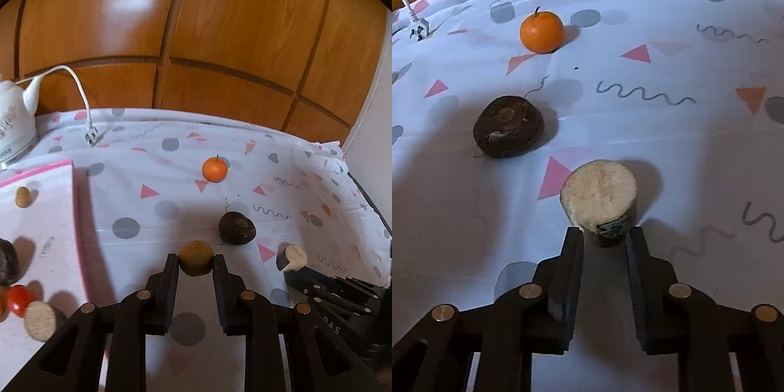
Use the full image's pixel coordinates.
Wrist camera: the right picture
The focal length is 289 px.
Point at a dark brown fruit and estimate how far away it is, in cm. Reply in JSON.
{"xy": [508, 125], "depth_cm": 15.6}
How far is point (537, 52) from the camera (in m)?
0.23
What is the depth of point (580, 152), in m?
0.17
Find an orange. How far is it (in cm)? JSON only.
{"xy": [541, 32], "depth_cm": 22.0}
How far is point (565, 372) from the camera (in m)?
0.09
